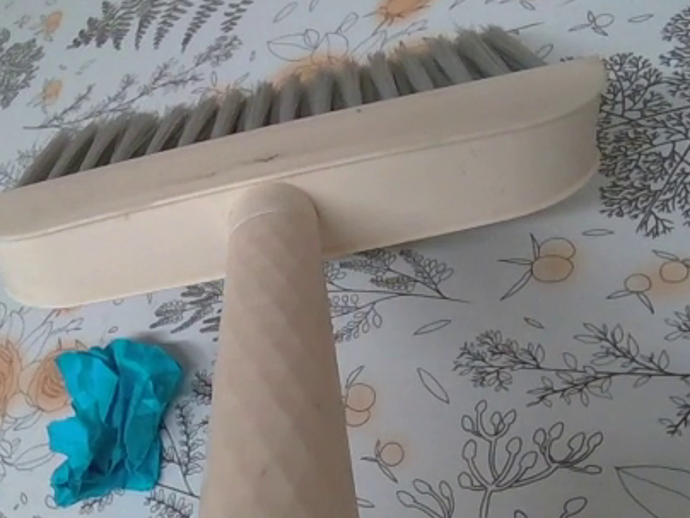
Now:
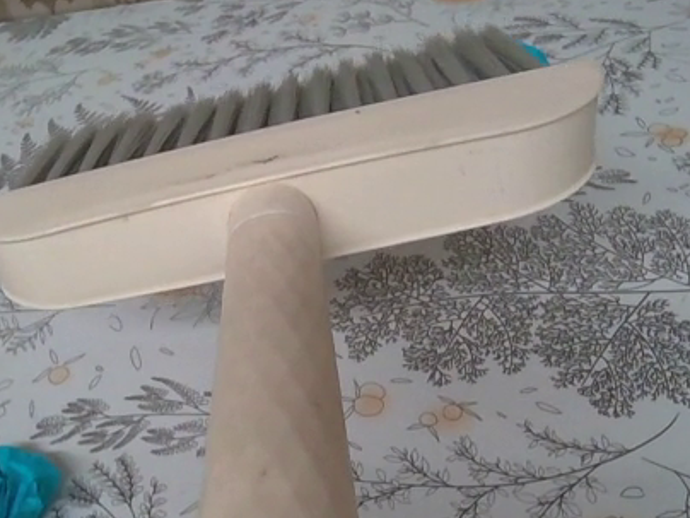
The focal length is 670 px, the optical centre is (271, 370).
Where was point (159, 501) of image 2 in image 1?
hidden
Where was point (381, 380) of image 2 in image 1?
[570, 233]
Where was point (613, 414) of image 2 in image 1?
out of view
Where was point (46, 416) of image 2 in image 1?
[165, 301]
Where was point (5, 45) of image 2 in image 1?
out of view
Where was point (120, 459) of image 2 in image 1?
hidden
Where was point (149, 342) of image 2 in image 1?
hidden
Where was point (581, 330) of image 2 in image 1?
out of view
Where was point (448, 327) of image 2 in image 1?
[668, 152]
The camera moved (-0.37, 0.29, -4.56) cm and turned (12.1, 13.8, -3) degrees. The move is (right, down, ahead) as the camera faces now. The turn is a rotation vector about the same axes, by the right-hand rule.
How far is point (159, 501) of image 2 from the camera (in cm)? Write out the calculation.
In image 1: hidden, so can't triangulate
Depth by eye ~ 24.4 cm
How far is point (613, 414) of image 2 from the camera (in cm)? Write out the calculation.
In image 1: out of view, so can't triangulate
Depth by eye ~ 22.9 cm
